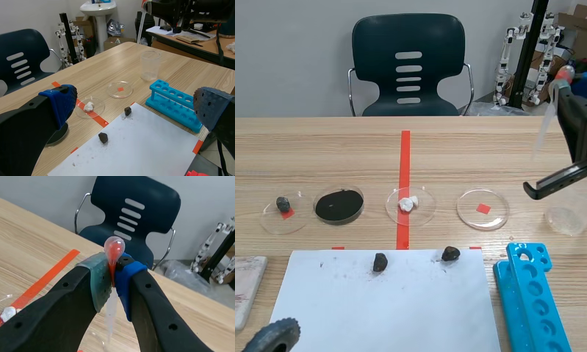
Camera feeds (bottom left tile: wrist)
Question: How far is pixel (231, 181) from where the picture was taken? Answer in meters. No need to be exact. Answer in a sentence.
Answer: Pixel (231, 181) is at a depth of 1.4 m.

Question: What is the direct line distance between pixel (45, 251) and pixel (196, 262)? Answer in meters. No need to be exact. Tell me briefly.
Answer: Straight-line distance, pixel (45, 251) to pixel (196, 262): 1.6 m.

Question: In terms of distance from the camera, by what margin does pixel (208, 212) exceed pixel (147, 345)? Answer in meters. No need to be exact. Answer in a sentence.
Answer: Along the optical axis, pixel (208, 212) is offset behind pixel (147, 345) by 1.5 m.

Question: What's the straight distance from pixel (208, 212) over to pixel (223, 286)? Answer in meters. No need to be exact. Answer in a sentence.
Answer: As the crow flies, pixel (208, 212) to pixel (223, 286) is 0.8 m.

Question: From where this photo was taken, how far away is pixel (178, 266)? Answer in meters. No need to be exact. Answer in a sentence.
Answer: Pixel (178, 266) appears at a camera distance of 1.7 m.

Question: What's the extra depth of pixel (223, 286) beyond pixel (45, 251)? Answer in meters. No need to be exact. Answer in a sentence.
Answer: The depth of pixel (223, 286) exceeds that of pixel (45, 251) by 1.5 m.

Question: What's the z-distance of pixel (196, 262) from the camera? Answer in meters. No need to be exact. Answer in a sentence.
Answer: Pixel (196, 262) sits 1.8 m from the camera.

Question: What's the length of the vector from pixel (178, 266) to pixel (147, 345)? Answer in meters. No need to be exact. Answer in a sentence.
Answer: In the real scene, pixel (178, 266) and pixel (147, 345) are separated by 1.7 m, point to point.

